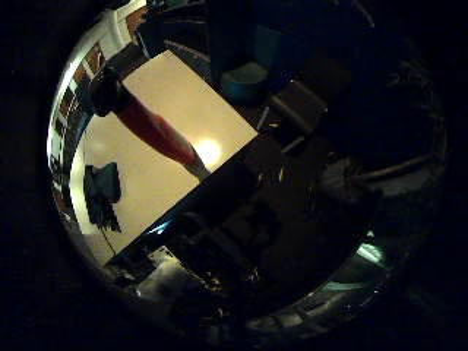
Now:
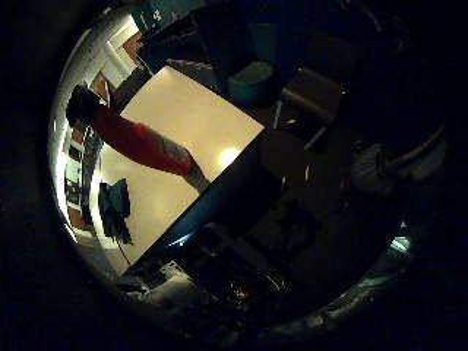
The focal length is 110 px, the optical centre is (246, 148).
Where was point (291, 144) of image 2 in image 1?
[270, 146]
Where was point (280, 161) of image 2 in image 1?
[258, 160]
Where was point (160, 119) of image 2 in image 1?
[159, 106]
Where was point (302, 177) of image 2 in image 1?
[276, 177]
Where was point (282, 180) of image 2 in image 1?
[259, 177]
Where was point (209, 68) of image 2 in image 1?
[207, 59]
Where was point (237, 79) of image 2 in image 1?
[232, 76]
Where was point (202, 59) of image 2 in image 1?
[202, 49]
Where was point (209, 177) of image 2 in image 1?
[210, 169]
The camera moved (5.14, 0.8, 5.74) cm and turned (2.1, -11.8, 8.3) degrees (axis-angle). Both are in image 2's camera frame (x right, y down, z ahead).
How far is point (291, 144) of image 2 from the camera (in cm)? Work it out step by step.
Match in image 1: (270, 146)
Lens distortion: small
Without the rotation = (270, 146) rotated by (-2.1, 11.8, -8.3) degrees = (295, 145)
Shift in x = 295 − 291 = 4 px, too small to triangulate
Depth by eye ≈ 108.9 cm
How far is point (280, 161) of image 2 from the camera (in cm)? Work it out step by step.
Match in image 1: (258, 160)
Lens distortion: small
Without the rotation = (258, 160) rotated by (-2.1, 11.8, -8.3) degrees = (284, 161)
Shift in x = 284 − 280 = 4 px, too small to triangulate
Depth by eye ≈ 104.7 cm
